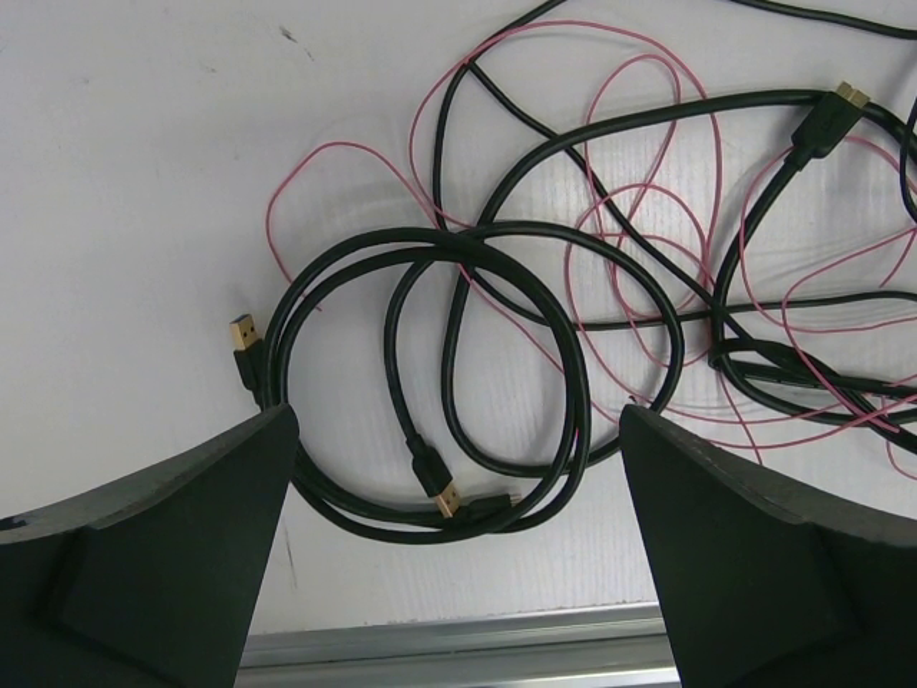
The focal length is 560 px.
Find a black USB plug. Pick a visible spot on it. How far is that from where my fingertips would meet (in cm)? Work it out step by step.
Where the fingertips would meet: at (455, 417), depth ≈ 14.9 cm
Black USB plug: at (836, 115), depth ≈ 20.3 cm
Ahead = object depth − fingertip depth = 20.3 − 14.9 = 5.4 cm
Right of the fingertips ≈ 13.9 cm
Down from the fingertips ≈ -10.4 cm
Total distance = √(ahead² + right² + down²) = √(5.4² + 13.9² + (-10.4)²) = 18.2 cm
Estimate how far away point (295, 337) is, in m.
0.234
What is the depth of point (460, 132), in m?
0.221
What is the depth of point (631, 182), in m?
0.224
